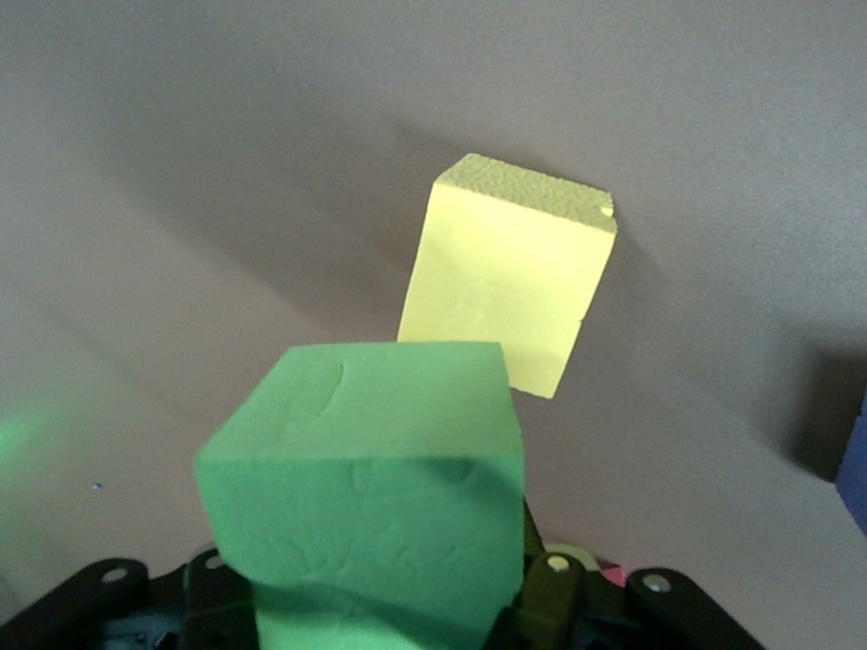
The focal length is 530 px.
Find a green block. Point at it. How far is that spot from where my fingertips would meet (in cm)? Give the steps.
Where the fingertips would meet: at (404, 529), depth ≈ 16.4 cm
Green block: at (362, 481), depth ≈ 9.3 cm
Ahead = object depth - fingertip depth = 9.3 - 16.4 = -7.1 cm
Right of the fingertips ≈ -0.3 cm
Down from the fingertips ≈ -3.6 cm
Distance = sqrt(ahead^2 + right^2 + down^2) = sqrt((-7.1)^2 + (-0.3)^2 + (-3.6)^2) = 8.0 cm
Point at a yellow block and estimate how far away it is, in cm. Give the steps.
Position in the image: (516, 244)
Edges: (420, 243), (591, 300)
Size in pixels = sqrt((591 - 420)^2 + (300 - 243)^2) = 180 px
True size ≈ 5.7 cm
Distance from the camera = focal length * true size / size in pixels = 530 * 5.7 / 180 = 16.8 cm
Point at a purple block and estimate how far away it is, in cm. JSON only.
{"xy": [847, 473], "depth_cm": 22.3}
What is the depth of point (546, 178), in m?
0.203
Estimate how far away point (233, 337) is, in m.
0.284
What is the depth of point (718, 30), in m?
0.176
